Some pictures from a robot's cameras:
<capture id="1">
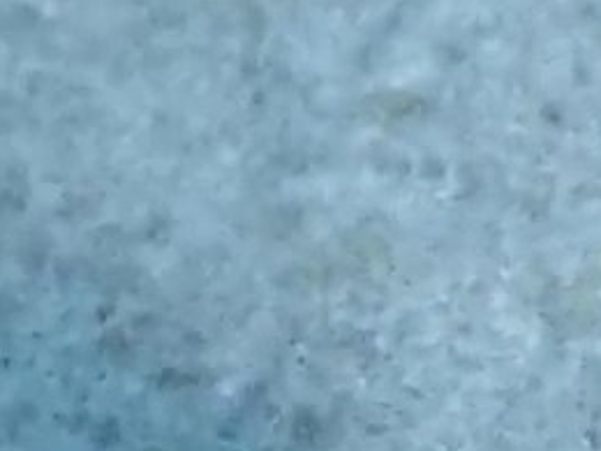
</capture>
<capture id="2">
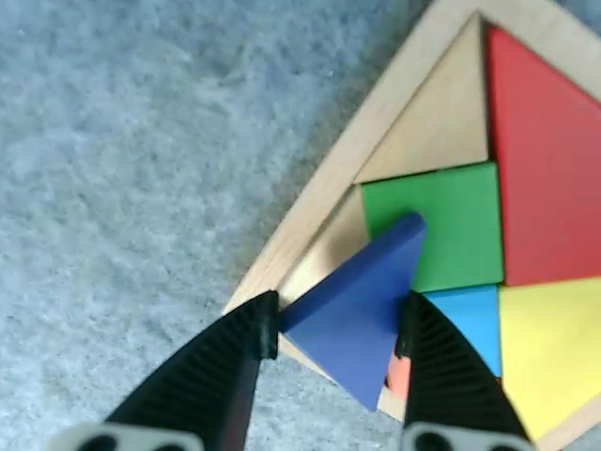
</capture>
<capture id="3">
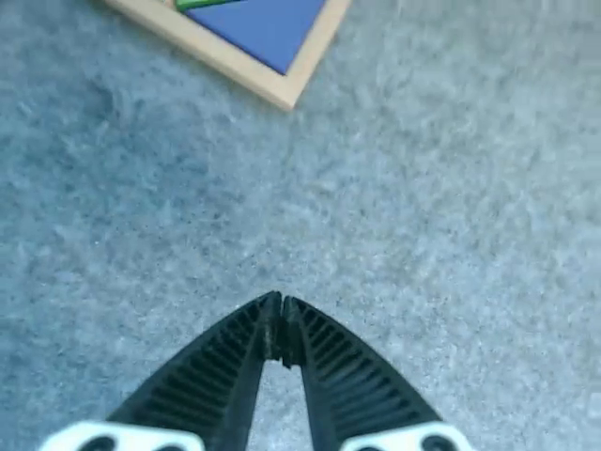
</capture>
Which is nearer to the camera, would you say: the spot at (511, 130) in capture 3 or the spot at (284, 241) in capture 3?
The spot at (284, 241) in capture 3

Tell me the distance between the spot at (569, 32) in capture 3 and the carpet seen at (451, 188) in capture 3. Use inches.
Around 4.7 in

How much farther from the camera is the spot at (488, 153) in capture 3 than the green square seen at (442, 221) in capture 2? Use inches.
3.9 in

